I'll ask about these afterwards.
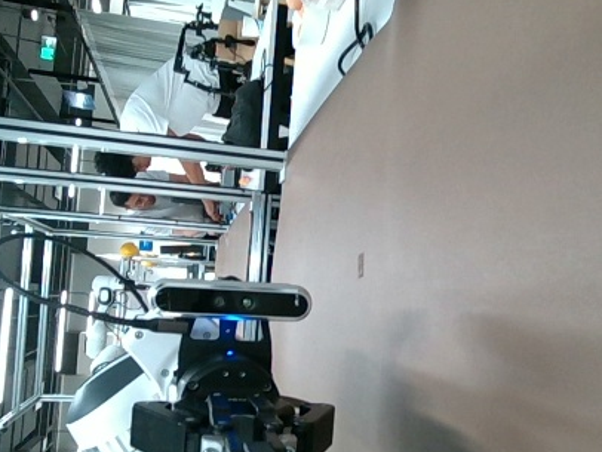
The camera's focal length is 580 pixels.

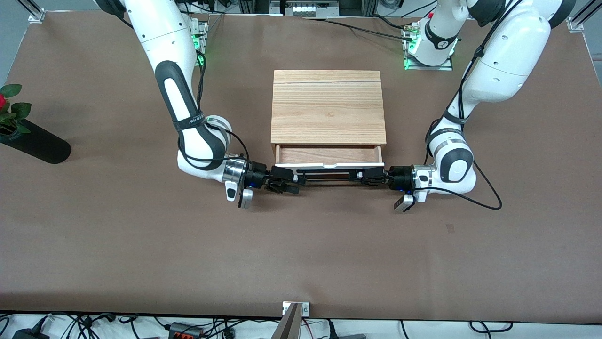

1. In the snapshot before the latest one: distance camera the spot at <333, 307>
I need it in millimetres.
About 778 millimetres
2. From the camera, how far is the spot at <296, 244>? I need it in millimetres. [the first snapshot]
About 1097 millimetres
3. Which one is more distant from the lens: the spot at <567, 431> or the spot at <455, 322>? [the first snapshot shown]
The spot at <455, 322>
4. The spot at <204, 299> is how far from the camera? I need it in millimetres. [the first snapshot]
About 391 millimetres
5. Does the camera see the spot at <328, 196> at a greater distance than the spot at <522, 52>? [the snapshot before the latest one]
Yes
